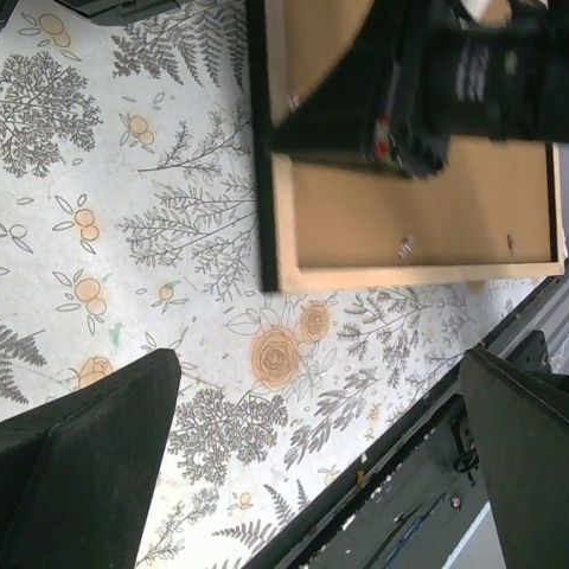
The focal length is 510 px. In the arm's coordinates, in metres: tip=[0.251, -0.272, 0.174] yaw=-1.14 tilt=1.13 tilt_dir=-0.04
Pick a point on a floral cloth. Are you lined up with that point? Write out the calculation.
Floral cloth: at (43, 213)
Spot straight below the gripper: (109, 341)
Error right in the picture ≈ -0.035 m
Error up in the picture ≈ 0.062 m
Picture right, in the arm's axes = (cos(yaw), sin(yaw)) = (cos(-1.14), sin(-1.14)) = (0.418, -0.909)
Picture up, in the arm's axes = (-sin(yaw), cos(yaw)) = (0.909, 0.418)
Move = error right × picture right + error up × picture up = -0.035 × (0.418, -0.909) + 0.062 × (0.909, 0.418) = (0.042, 0.058) m
New position = tip + move = (0.251, -0.272) + (0.042, 0.058) = (0.293, -0.214) m
Length of the move = √(0.042² + 0.058²) = 0.072 m
Lined up (within 0.02 m)? 0.072 ≥ 0.02, so no
